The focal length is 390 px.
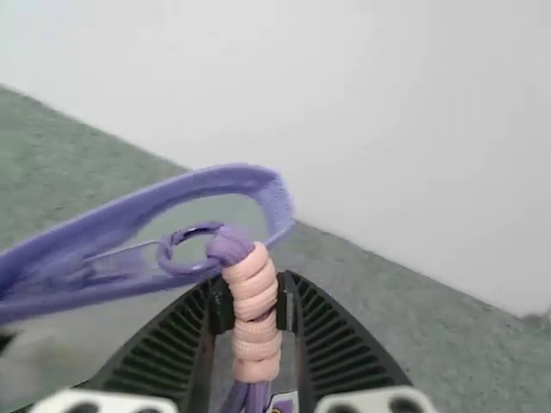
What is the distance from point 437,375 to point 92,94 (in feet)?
1.633

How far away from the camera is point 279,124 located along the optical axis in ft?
1.457

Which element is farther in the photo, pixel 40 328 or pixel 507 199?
pixel 507 199

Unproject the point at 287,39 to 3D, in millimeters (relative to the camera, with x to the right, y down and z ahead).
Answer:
(4, -169, 391)

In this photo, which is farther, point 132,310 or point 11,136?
point 11,136

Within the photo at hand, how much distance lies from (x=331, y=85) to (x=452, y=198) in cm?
19.8

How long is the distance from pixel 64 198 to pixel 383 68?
345 mm

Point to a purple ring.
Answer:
(185, 249)

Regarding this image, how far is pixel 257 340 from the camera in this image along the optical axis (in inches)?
4.54

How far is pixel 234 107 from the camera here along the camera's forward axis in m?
0.442

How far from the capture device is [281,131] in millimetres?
449

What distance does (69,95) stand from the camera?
466 mm

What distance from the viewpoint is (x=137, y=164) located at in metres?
0.463

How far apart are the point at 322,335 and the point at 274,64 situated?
360 millimetres

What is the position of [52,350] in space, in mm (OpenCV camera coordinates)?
(-170, 105, 285)

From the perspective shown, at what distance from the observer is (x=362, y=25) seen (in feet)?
1.223

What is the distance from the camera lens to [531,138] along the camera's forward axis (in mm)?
410

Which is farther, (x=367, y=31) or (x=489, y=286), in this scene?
(x=489, y=286)
